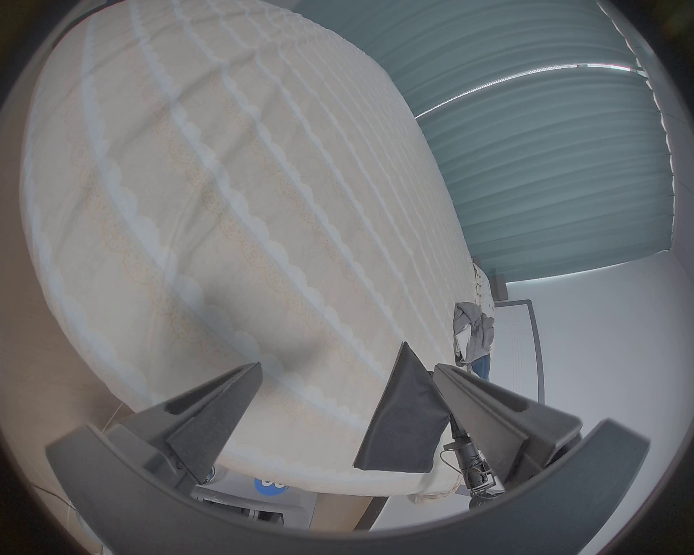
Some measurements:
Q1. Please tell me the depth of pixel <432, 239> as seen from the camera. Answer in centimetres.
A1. 52.2

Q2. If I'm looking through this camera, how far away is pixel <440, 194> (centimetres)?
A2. 79.3

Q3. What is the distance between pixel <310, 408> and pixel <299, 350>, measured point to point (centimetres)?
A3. 6.2

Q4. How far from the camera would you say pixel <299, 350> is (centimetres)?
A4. 16.5

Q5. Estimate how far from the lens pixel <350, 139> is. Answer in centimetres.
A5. 27.9

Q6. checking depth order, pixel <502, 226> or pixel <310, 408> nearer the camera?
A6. pixel <310, 408>

